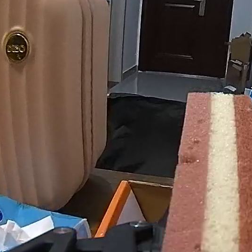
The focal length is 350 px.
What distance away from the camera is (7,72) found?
1.013 feet

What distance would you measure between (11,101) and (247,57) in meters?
3.787

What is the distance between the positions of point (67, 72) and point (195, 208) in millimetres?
233

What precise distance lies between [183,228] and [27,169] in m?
0.265

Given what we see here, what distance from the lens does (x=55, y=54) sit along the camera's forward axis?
29.9cm

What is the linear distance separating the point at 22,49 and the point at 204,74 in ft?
14.766

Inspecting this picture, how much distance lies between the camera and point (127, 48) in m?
4.420

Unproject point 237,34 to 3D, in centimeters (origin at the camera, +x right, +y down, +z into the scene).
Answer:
(141.8, -119.7, 429.0)

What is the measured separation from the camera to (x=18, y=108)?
0.317m

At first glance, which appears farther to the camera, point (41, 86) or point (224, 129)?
point (41, 86)

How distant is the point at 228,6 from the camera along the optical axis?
165.97 inches

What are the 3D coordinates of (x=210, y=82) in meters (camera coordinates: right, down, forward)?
(1.067, -0.552, 4.380)

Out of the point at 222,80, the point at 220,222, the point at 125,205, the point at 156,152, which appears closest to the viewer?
the point at 220,222

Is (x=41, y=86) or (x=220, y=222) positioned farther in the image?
(x=41, y=86)

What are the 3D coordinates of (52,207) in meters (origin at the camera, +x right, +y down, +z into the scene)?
(-0.077, 0.080, 0.347)

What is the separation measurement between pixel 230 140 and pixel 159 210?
19.0 centimetres

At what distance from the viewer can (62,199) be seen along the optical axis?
35.0 cm

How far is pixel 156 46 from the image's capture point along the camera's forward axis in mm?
4666

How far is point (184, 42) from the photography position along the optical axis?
4542 mm

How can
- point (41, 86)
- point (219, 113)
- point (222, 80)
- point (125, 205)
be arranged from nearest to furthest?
point (219, 113) < point (125, 205) < point (41, 86) < point (222, 80)

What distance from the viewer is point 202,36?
444.4 cm

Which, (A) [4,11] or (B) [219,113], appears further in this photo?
(A) [4,11]
